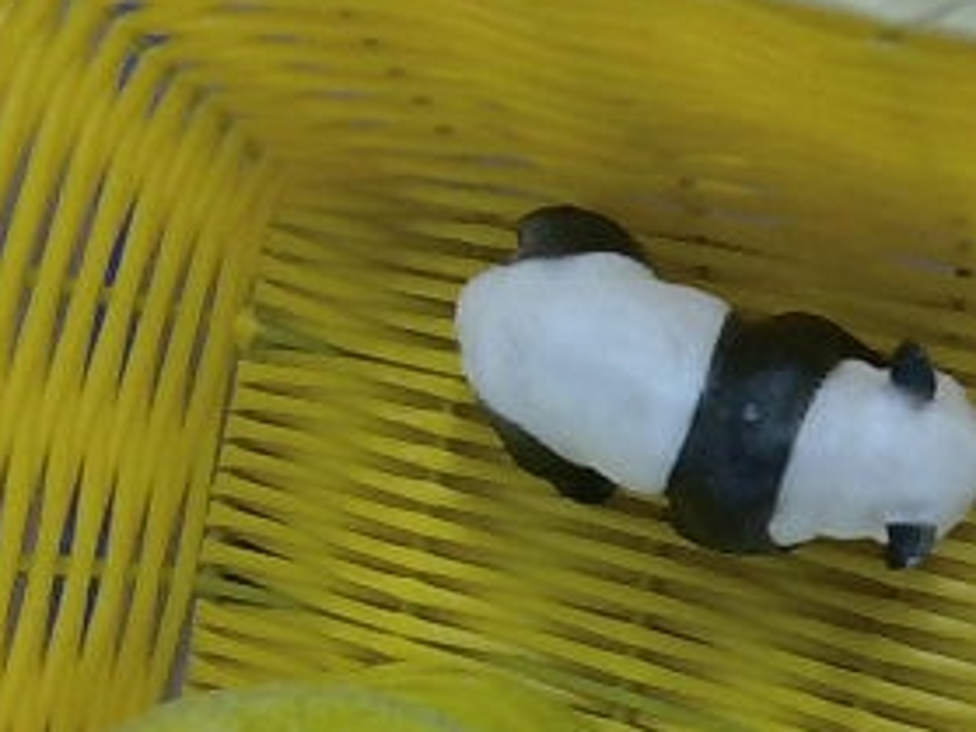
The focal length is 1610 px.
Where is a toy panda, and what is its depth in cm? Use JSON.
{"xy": [774, 429], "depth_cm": 21.7}
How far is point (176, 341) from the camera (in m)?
0.271
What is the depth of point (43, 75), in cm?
24.3
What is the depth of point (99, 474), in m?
0.265
